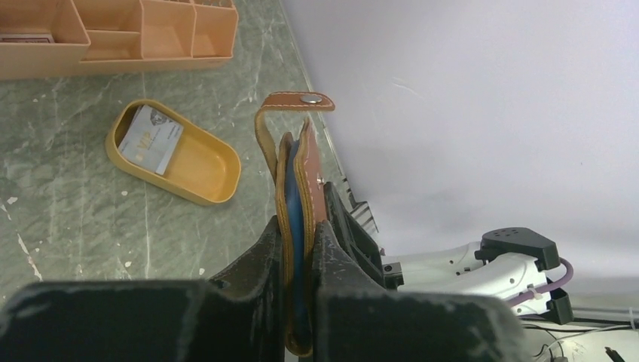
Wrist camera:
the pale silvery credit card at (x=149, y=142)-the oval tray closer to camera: the pale silvery credit card
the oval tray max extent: 7.5 inches
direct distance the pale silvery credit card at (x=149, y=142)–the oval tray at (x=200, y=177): 3.9 inches
